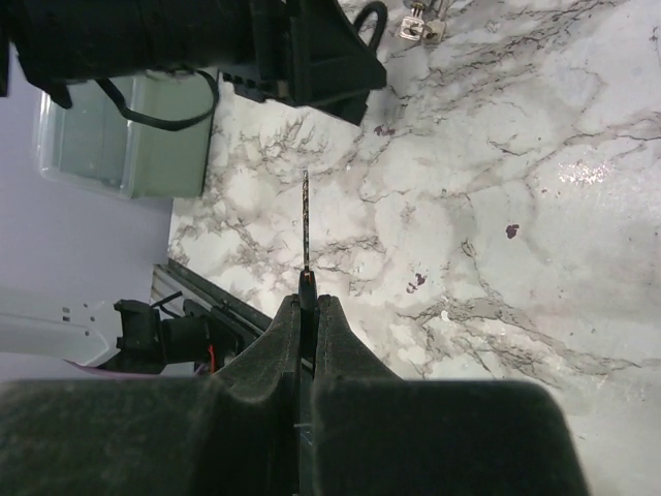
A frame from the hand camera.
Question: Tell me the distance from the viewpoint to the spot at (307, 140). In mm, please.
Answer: Maybe 432mm.

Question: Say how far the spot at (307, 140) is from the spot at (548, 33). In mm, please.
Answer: Best guess: 247mm.

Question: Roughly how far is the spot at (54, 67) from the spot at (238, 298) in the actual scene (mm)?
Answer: Around 381mm, point to point.

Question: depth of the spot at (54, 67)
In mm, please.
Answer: Around 190mm.

